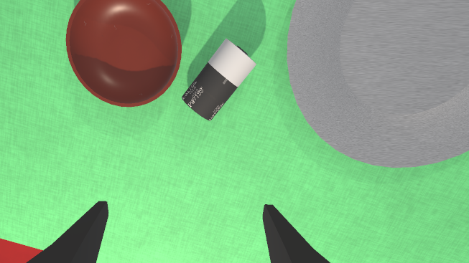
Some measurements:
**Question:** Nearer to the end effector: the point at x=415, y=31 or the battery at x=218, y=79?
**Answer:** the battery at x=218, y=79

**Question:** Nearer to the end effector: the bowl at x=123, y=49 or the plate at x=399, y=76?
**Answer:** the bowl

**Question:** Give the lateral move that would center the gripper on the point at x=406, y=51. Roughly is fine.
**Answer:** 18 centimetres right

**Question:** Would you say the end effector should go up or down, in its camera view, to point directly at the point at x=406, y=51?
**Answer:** up

